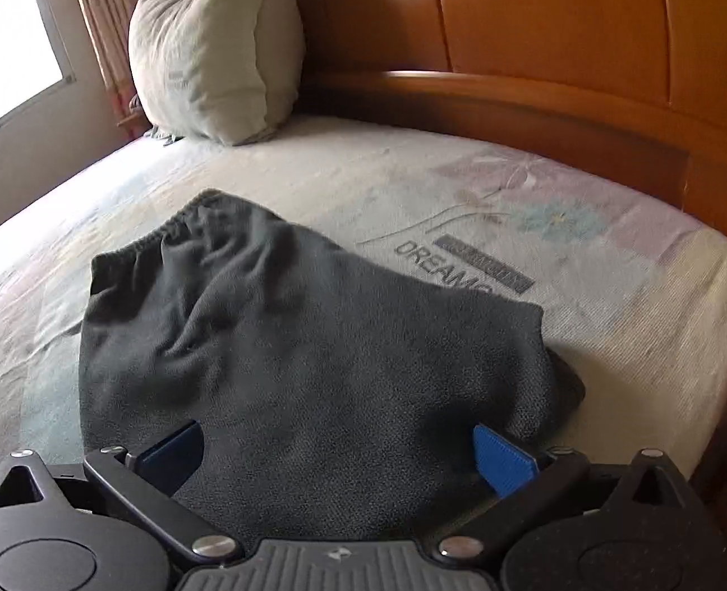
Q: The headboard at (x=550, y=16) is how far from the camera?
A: I'd say 0.252 m.
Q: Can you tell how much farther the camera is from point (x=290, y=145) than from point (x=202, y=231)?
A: It's 0.213 m farther away.
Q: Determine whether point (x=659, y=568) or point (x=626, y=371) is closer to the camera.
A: Should be point (x=659, y=568).
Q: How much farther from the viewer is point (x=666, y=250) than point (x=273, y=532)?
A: It's 0.094 m farther away.
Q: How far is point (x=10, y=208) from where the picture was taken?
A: The depth is 1.780 m.
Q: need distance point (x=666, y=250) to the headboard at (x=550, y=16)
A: That's roughly 0.199 m.
